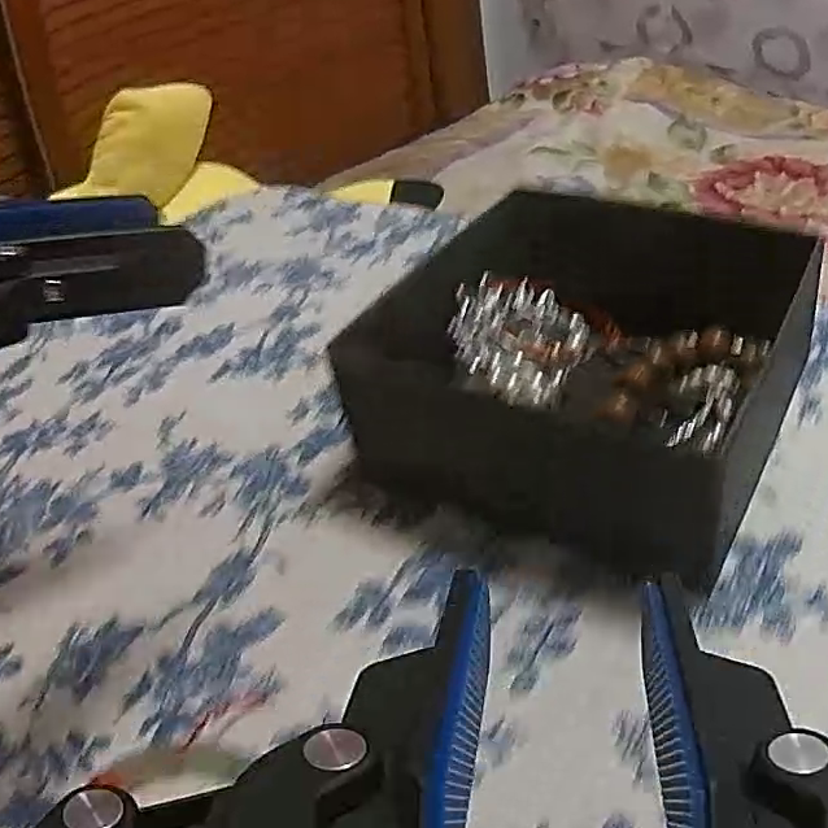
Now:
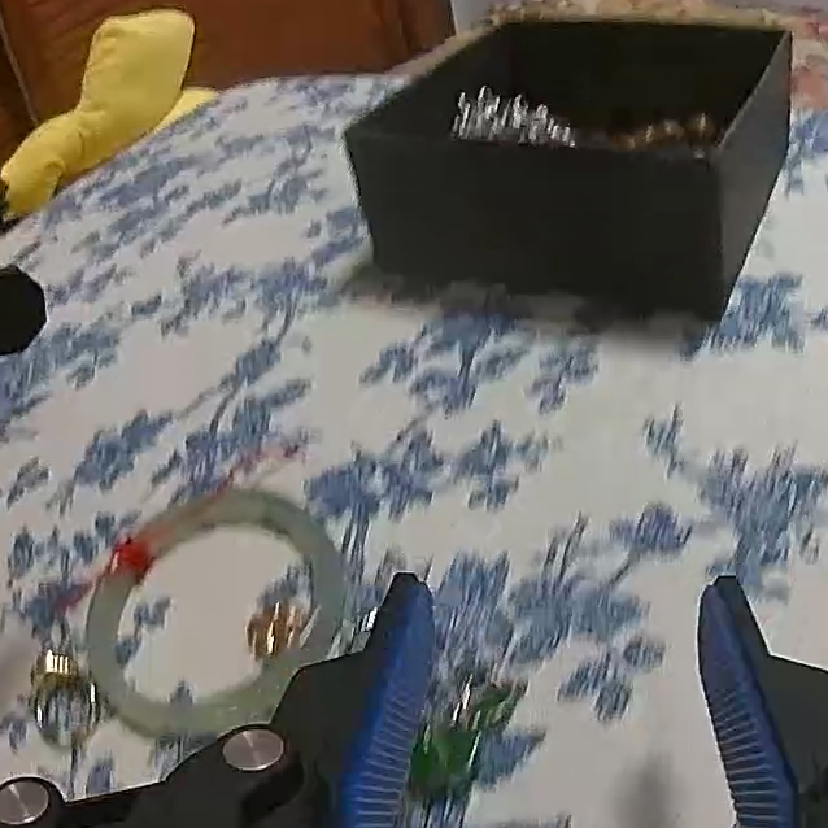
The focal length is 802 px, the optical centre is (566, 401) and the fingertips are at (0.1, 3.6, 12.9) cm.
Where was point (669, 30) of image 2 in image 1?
[693, 221]
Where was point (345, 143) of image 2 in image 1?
[331, 348]
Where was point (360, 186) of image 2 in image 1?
[343, 402]
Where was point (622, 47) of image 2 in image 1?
[642, 233]
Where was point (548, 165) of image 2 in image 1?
[543, 431]
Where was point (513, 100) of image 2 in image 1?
[517, 286]
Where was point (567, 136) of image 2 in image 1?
[574, 342]
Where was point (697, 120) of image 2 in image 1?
[714, 333]
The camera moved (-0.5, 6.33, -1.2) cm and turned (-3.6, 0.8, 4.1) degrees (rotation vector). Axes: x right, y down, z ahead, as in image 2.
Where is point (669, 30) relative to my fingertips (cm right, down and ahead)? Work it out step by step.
Match in image 1: (693, 221)
Lens distortion: too large to triangulate
Depth by eye ≈ 30.3 cm
Right of the camera ≈ 4.2 cm
Down from the camera ≈ -15.3 cm
Offset = (right, down, depth) − fingertips = (4.2, -15.3, 30.3) − (0.1, 3.6, 12.9) = (4.1, -18.9, 17.4) cm
Between the fingers? no
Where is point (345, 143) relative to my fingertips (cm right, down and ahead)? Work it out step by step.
Match in image 1: (331, 348)
Lens distortion: too large to triangulate
Depth by eye ≈ 25.1 cm
Right of the camera ≈ -7.4 cm
Down from the camera ≈ -8.6 cm
Offset = (right, down, depth) − fingertips = (-7.4, -8.6, 25.1) − (0.1, 3.6, 12.9) = (-7.5, -12.2, 12.2) cm
Between the fingers? no
